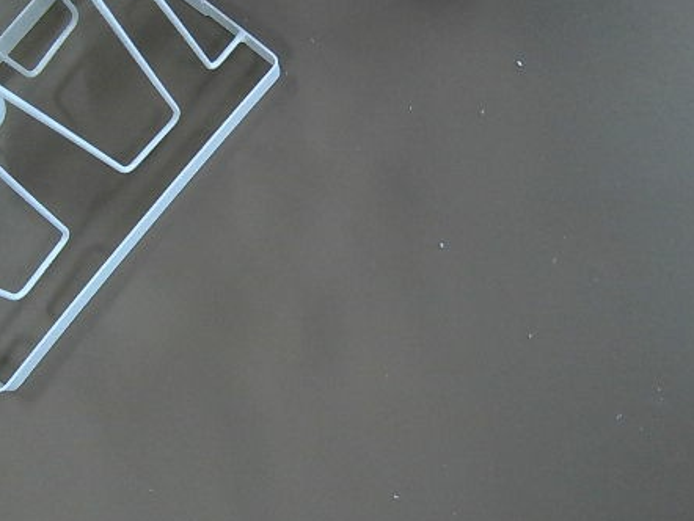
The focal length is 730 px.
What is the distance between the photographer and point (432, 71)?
408 millimetres

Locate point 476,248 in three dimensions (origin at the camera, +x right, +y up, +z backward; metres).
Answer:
(0.069, 0.006, -0.392)

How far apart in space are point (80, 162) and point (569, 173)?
265mm

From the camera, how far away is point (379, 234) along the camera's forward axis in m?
0.39

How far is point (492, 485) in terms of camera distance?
1.217 feet

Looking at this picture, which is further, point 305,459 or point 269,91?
point 269,91

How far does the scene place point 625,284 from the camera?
389mm

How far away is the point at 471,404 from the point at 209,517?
0.480 ft

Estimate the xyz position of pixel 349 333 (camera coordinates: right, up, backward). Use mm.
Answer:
(1, -38, -383)

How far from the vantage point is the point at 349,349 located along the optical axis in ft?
1.25

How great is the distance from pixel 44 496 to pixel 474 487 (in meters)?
0.22

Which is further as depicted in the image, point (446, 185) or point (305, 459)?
point (446, 185)

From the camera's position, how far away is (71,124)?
0.40 m

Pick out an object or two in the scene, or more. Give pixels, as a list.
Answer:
- wire rack (25, 181)

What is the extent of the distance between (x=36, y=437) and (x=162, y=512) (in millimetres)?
77

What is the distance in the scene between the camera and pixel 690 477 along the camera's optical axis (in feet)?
1.22

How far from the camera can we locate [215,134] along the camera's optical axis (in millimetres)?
390

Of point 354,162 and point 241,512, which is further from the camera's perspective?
point 354,162
